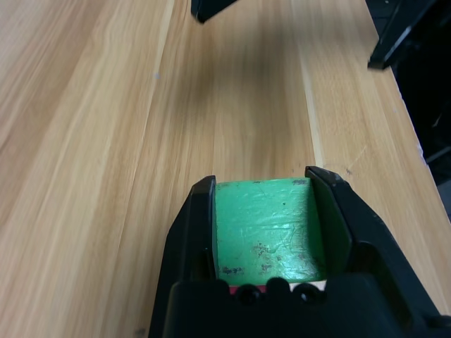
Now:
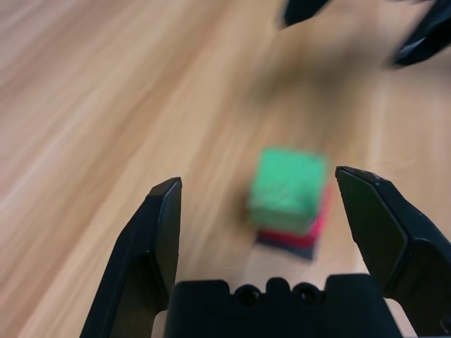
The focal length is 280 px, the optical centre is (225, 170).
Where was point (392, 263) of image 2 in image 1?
on the gripper
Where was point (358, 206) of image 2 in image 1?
on the gripper
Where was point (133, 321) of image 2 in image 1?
on the gripper
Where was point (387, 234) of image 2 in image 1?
on the gripper
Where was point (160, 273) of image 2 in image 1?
on the gripper
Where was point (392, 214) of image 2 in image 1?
on the gripper
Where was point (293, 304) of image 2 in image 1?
on the gripper
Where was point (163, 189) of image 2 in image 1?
on the gripper
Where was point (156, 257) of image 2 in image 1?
on the gripper
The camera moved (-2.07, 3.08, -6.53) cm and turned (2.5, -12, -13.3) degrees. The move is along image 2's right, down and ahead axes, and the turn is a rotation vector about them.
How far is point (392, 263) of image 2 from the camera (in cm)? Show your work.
In image 1: it moves with the camera, so can't triangulate
Depth ≈ 8.3 cm
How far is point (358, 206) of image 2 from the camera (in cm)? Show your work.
In image 1: it moves with the camera, so can't triangulate
Depth ≈ 10.8 cm
